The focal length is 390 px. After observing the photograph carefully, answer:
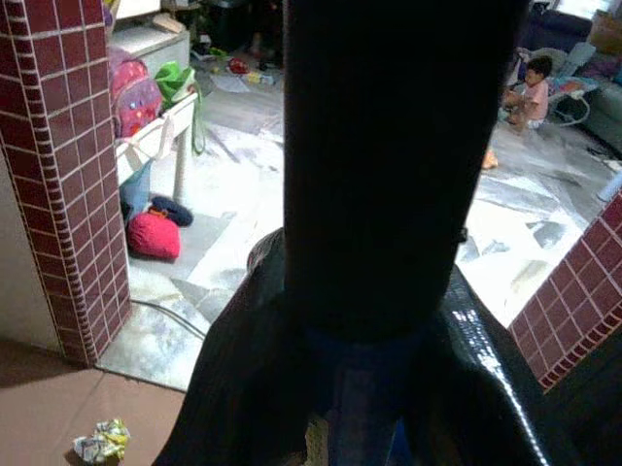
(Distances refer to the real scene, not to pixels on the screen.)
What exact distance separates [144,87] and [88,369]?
2.137 ft

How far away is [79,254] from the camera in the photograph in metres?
0.699

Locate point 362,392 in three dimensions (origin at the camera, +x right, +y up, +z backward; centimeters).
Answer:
(0.8, -2.7, -6.4)

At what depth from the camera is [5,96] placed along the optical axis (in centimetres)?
51.1

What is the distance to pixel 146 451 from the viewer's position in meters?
0.772

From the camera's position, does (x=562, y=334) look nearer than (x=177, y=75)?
Yes

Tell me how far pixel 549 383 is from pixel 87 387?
0.921 metres

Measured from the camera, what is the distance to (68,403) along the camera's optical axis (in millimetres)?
808

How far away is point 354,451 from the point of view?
0.247 ft

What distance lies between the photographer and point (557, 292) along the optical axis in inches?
29.32

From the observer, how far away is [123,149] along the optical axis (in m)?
0.856

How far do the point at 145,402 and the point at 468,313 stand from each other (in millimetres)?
939

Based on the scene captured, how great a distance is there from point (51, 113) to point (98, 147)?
0.133 meters

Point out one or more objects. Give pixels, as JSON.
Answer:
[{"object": "person", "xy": [532, 93]}]

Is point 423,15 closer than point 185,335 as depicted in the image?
Yes

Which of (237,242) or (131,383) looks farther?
(237,242)

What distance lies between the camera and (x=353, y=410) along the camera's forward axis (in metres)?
0.067

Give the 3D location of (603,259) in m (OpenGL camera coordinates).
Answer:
(0.483, -0.052, -0.654)
